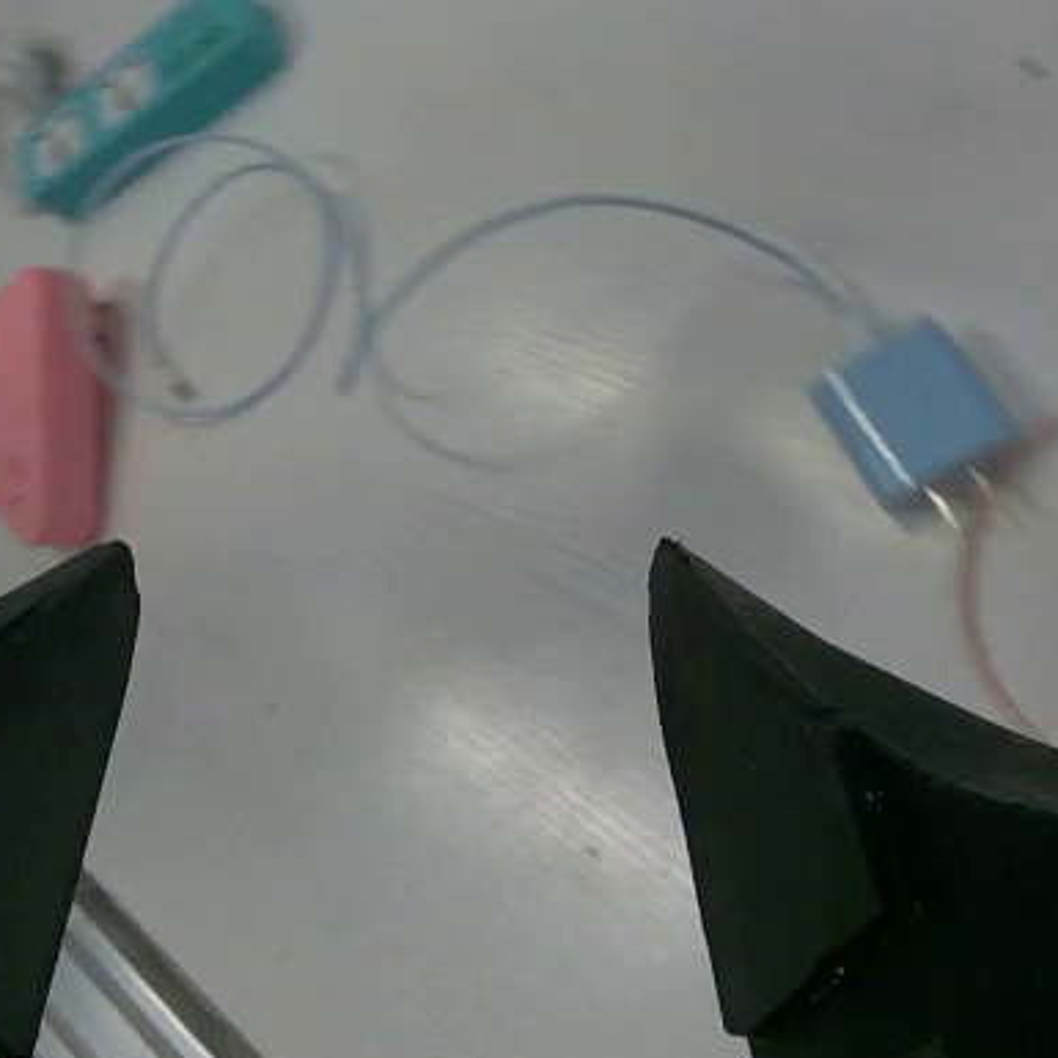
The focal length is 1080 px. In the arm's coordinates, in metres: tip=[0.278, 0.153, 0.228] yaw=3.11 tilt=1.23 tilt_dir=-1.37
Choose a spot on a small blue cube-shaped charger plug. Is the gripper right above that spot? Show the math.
Small blue cube-shaped charger plug: at (913, 410)
Going straight down, the gripper lands at: (818, 667)
Gap right in the picture ~ 0.040 m
Gap up in the picture ~ 0.066 m
Picture right, in the arm's axes = (cos(yaw), sin(yaw)) = (cos(3.11), sin(3.11)) = (-1.000, 0.032)
Picture up, in the arm's axes = (-sin(yaw), cos(yaw)) = (-0.032, -1.000)
Move = gap right * picture right + gap up * picture up = 0.040 * (-1.000, 0.032) + 0.066 * (-0.032, -1.000) = (-0.042, -0.065) m
New position = tip + move = (0.278, 0.153) + (-0.042, -0.065) = (0.236, 0.088) m
Distance to move = sqrt((-0.042)**2 + (-0.065)**2) = 0.077 m
Lined up (within 0.02 m)? 0.077 >= 0.02, so no
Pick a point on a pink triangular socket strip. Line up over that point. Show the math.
Pink triangular socket strip: at (15, 405)
Going straight down, the gripper lands at: (818, 667)
Gap right in the picture ~ -0.346 m
Gap up in the picture ~ 0.131 m
Picture right, in the arm's axes = (cos(yaw), sin(yaw)) = (cos(3.11), sin(3.11)) = (-1.000, 0.032)
Picture up, in the arm's axes = (-sin(yaw), cos(yaw)) = (-0.032, -1.000)
Move = gap right * picture right + gap up * picture up = -0.346 * (-1.000, 0.032) + 0.131 * (-0.032, -1.000) = (0.342, -0.142) m
New position = tip + move = (0.278, 0.153) + (0.342, -0.142) = (0.620, 0.011) m
Distance to move = sqrt(0.342**2 + (-0.142)**2) = 0.370 m
Lined up already (within 0.02 m)? 0.370 >= 0.02, so no
